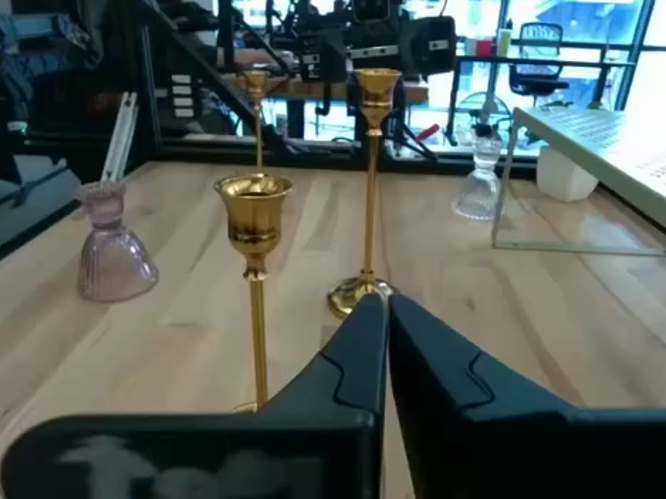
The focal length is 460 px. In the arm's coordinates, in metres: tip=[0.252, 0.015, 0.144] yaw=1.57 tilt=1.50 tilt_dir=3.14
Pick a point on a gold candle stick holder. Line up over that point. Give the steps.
Gold candle stick holder: at (377, 80)
Going straight down, the gripper lands: below the image
Gap right in the image: about 0.008 m
Gap up in the image: about 0.248 m
Image right, in the arm's axes = (cos(yaw), sin(yaw)) = (cos(1.57), sin(1.57)) = (0.001, 1.000)
Image up, in the arm's axes = (-sin(yaw), cos(yaw)) = (-1.000, 0.001)
Move = gap right * image right + gap up * image up = 0.008 * (0.001, 1.000) + 0.248 * (-1.000, 0.001) = (-0.248, 0.008) m
New position = tip + move = (0.252, 0.015) + (-0.248, 0.008) = (0.004, 0.023) m
Length of the move = sqrt((-0.248)^2 + 0.008^2) = 0.248 m
Lined up before moving (within 0.02 m)? 0.248 >= 0.02, so no
